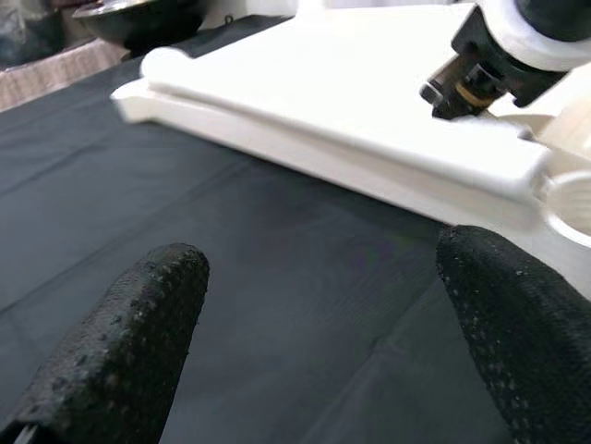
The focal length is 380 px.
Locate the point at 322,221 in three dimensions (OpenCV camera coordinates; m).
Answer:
(0.014, 0.002, 0.235)

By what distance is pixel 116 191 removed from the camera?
315 mm

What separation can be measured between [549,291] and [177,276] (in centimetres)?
7.2

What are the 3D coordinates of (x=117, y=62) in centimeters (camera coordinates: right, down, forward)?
(-50.7, -43.2, 103.1)

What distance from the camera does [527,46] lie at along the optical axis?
16.4 centimetres

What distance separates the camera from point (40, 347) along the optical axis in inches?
7.84

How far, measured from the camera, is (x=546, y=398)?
0.063 metres

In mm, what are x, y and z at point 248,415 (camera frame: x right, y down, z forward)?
(-21, 81, 151)

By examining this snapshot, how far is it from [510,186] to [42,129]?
533mm

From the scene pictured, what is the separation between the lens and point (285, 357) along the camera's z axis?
169mm

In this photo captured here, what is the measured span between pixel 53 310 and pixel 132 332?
0.655 feet

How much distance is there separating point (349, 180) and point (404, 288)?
88 mm

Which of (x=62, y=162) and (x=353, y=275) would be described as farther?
(x=62, y=162)

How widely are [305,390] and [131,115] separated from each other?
38.2cm

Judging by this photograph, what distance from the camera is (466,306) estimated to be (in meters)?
0.086

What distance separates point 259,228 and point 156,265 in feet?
0.540

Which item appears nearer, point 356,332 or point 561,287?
point 561,287

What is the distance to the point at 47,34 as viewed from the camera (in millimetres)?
947

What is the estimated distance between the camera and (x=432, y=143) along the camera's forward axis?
0.200 m

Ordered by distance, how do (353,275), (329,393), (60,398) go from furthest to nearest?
1. (353,275)
2. (329,393)
3. (60,398)

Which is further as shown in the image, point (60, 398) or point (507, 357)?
point (507, 357)

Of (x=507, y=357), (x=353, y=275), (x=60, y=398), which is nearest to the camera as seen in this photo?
(x=60, y=398)

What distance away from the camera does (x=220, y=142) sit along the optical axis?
341 millimetres
